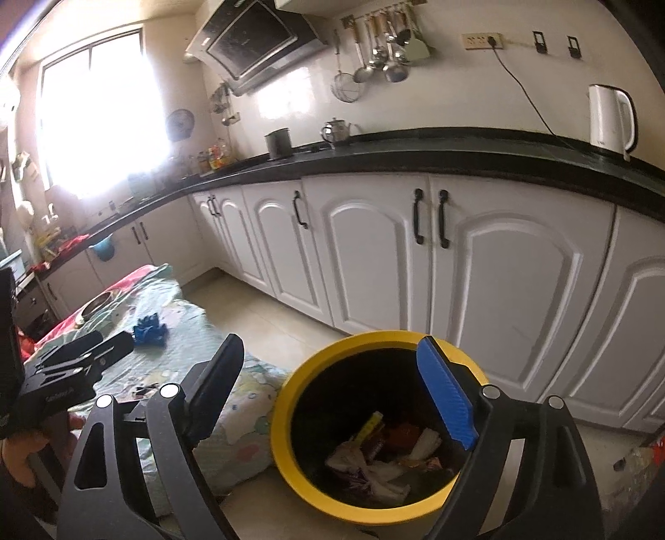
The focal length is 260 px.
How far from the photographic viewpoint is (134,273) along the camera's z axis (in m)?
0.718

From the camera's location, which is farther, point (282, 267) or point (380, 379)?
point (282, 267)

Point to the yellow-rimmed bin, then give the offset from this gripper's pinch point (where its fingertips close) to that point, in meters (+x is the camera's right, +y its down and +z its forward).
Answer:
[287, 420], offset (-0.054, 0.146, 0.145)

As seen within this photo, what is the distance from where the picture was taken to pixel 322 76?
1035mm

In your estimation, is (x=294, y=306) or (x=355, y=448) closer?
(x=355, y=448)

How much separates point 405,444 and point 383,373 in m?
0.167

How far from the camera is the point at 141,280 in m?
0.588

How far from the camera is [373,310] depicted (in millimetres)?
802

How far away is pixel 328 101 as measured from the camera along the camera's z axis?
1111 mm

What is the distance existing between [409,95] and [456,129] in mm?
252

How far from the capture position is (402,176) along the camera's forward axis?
1.658ft

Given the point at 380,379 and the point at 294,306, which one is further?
the point at 294,306

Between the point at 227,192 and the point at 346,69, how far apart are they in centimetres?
83.2

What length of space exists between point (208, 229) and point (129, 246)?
22.66 inches

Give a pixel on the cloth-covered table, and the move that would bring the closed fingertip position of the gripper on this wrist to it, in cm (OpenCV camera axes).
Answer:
[233,428], offset (-10.8, 13.6, 9.9)

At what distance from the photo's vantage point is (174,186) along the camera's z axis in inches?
67.72

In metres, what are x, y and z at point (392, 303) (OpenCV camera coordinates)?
(0.181, 0.090, 0.722)

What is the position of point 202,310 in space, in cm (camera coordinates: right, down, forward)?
(-24.8, 7.4, 44.6)

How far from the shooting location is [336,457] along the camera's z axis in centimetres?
34.4
